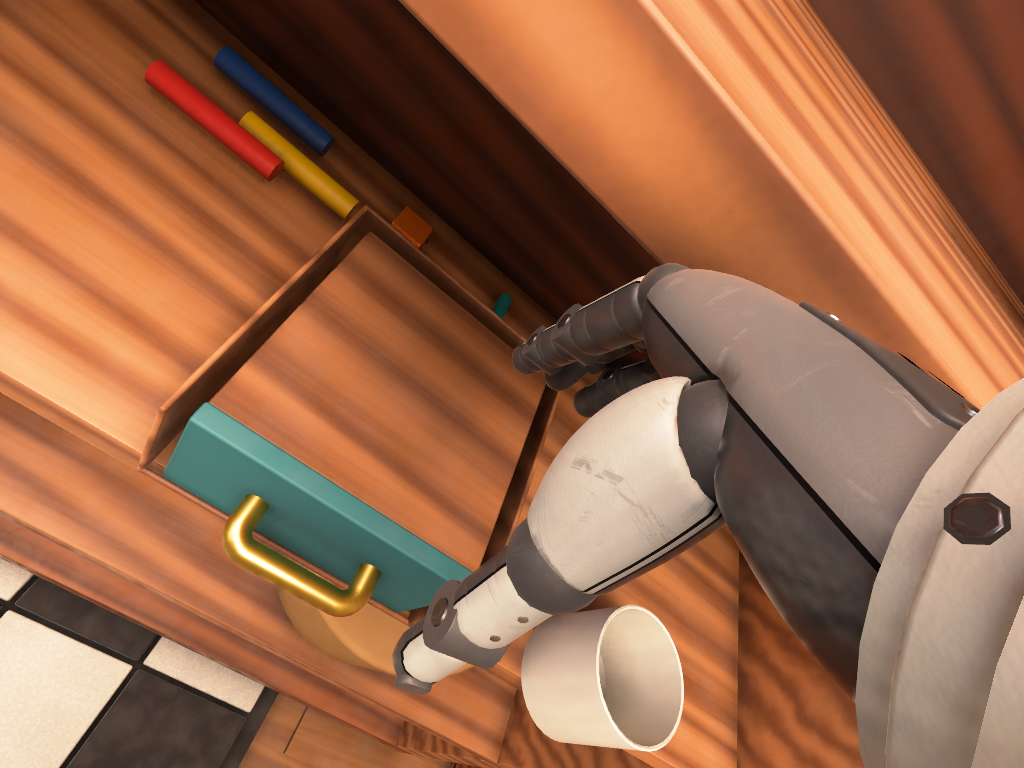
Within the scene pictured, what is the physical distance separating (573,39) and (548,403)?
14.14 inches

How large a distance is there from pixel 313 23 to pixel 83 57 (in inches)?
7.72

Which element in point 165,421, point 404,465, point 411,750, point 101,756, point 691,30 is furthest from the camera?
point 411,750

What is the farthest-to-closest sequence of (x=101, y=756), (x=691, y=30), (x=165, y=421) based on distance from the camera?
(x=101, y=756) > (x=165, y=421) > (x=691, y=30)

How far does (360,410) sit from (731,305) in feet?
0.938

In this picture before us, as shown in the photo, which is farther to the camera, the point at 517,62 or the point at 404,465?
the point at 404,465

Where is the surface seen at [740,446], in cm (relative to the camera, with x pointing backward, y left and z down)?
(-6.6, -2.9, 0.8)

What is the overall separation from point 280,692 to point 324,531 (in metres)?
0.919

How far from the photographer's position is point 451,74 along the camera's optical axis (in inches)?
19.93

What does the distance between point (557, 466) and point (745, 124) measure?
8.2 cm

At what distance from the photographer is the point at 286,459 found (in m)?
0.293

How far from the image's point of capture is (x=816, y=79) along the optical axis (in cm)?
21.3

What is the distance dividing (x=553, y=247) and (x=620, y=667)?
0.440 metres

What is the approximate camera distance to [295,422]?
30.8 cm

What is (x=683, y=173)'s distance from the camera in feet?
0.390

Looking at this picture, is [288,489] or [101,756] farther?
[101,756]

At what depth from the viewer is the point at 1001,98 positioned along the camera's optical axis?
399 millimetres

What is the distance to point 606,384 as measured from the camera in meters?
0.178

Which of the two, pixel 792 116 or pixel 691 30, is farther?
pixel 792 116

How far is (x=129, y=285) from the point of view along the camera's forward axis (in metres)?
0.383

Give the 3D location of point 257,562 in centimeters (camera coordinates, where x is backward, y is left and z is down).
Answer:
(-30.5, 14.8, 10.4)

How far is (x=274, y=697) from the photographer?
1.036 metres

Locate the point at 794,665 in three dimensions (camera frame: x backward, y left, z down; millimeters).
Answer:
(-572, -308, 307)
